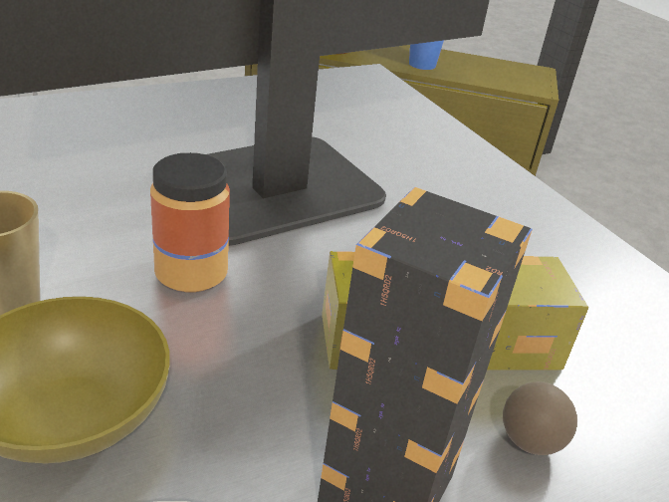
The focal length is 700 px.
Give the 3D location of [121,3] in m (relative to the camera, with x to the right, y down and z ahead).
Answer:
(-0.178, -0.207, 0.582)

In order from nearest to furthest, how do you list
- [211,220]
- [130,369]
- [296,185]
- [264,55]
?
[130,369] < [211,220] < [264,55] < [296,185]

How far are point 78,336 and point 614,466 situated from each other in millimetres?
413

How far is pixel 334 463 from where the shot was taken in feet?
1.421

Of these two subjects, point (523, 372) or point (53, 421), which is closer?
point (53, 421)

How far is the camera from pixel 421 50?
142.9cm

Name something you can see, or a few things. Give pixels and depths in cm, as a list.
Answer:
- box (416, 347): 35.5 cm
- jar (190, 221): 57.4 cm
- monitor (221, 40): 65.1 cm

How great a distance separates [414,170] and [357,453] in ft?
1.630

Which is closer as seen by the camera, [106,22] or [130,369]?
[130,369]

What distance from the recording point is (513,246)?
1.164 ft

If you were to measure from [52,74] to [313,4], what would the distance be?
9.52 inches

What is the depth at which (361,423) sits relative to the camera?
1.323ft

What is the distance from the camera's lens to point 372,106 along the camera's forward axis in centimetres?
100.3

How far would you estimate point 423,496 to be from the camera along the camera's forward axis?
40.6 centimetres

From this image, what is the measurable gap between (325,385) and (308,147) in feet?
0.954

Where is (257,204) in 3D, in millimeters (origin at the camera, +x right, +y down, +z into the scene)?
(-81, -49, 737)

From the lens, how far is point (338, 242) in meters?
0.713

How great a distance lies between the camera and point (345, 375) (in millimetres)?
391
